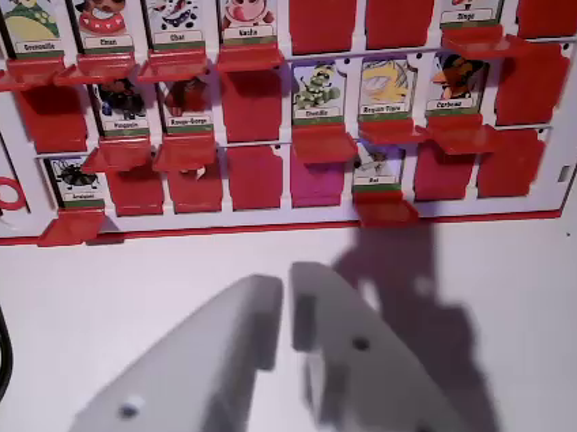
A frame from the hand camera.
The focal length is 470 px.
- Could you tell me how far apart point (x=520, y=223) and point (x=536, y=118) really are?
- 61 millimetres
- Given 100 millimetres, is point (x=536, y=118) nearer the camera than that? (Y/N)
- N
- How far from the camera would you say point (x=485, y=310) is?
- 257 millimetres
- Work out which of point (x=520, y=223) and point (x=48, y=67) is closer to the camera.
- Point (x=48, y=67)
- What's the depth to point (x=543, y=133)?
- 240 millimetres
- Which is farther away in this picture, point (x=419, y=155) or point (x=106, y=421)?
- Point (x=419, y=155)
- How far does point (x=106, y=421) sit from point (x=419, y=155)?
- 210 millimetres
